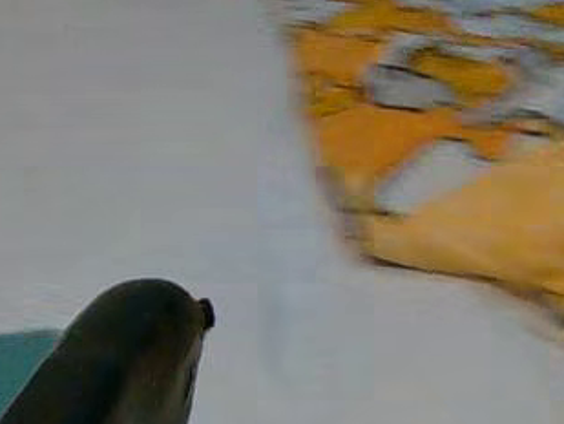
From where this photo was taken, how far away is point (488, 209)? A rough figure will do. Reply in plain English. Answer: Somewhere near 41 cm.
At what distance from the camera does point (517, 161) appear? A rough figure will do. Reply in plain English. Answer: Depth: 43 cm.
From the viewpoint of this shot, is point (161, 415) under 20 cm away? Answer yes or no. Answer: yes
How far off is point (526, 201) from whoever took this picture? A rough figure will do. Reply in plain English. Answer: 40 cm.
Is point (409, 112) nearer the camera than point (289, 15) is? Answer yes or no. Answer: yes
